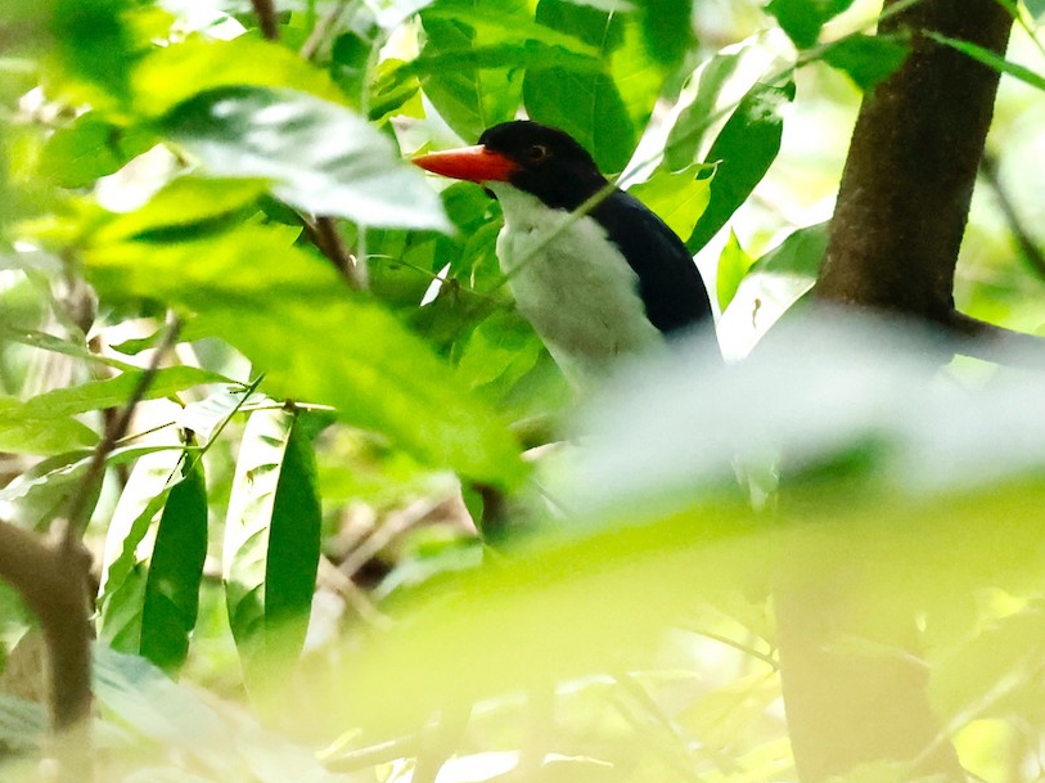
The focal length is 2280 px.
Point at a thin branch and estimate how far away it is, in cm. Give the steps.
Pixel: (113, 440)
Opposite edges: (62, 541), (175, 316)
Size in the image = √((175 − 62)² + (541 − 316)²) = 252 px
Real size ≈ 7.9 cm
Depth = focal length × real size / size in the image = 2280 × 7.9 / 252 = 71.5 cm
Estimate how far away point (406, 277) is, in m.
1.105
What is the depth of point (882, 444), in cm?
57.0
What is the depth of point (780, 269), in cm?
115.4
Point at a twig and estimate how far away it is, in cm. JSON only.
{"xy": [270, 21], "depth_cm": 78.9}
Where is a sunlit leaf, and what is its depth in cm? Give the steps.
Pixel: (303, 320)
Opposite edges: (103, 239), (523, 468)
Size in the image = √((523 − 103)² + (468 − 239)²) = 478 px
Real size ≈ 13.9 cm
Depth = focal length × real size / size in the image = 2280 × 13.9 / 478 = 66.3 cm
